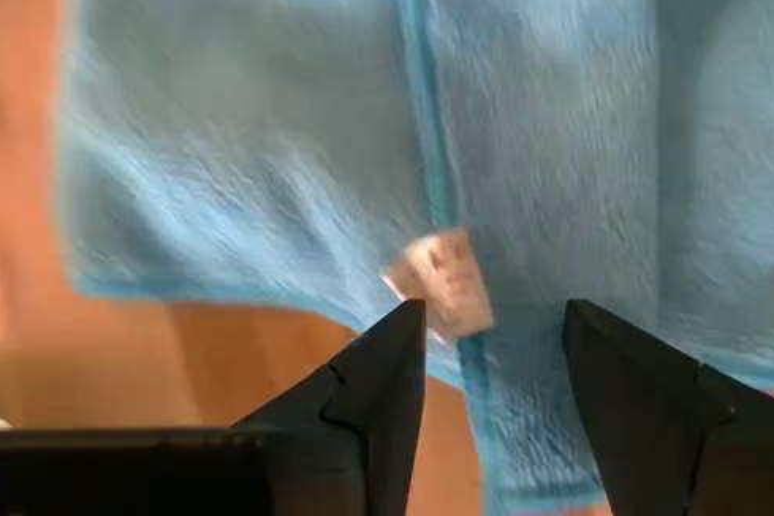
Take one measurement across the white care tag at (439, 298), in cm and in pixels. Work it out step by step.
Physical size ≈ 2.4 cm
Endpoints: (420, 240), (452, 337)
Size in the image = √((452 - 420)² + (337 - 240)²) = 102 px
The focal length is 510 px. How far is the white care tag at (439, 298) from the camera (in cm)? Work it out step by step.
Depth = focal length · physical size / size in the image = 510 · 2.4 / 102 = 12.0 cm
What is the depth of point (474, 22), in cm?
12.0
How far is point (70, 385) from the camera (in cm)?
12.7
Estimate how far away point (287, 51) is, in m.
0.129
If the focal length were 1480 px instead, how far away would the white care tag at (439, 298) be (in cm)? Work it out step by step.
Depth = focal length · physical size / size in the image = 1480 · 2.4 / 102 = 34.8 cm
